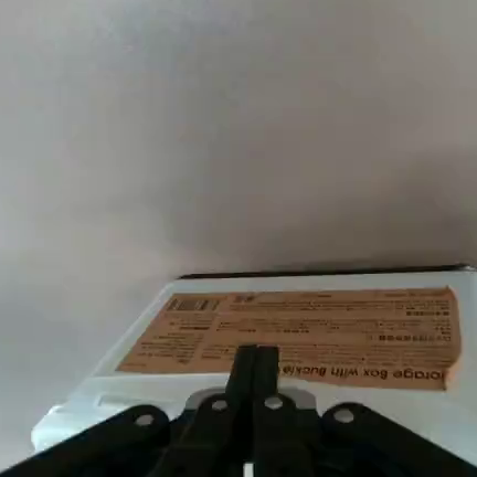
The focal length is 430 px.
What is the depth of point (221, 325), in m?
0.215
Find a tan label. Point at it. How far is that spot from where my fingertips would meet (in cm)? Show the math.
Where the fingertips would meet: pixel (260, 363), depth: about 15.6 cm
Tan label: pixel (379, 338), depth: about 18.4 cm
Forward = object depth - fingertip depth = 18.4 - 15.6 = 2.8 cm
Right of the fingertips: about 4.9 cm
Down from the fingertips: about -0.1 cm
Total distance = sqrt(forward^2 + right^2 + down^2) = sqrt(2.8^2 + 4.9^2 + (-0.1)^2) = 5.6 cm
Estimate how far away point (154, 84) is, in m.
0.211
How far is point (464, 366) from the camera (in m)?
0.160
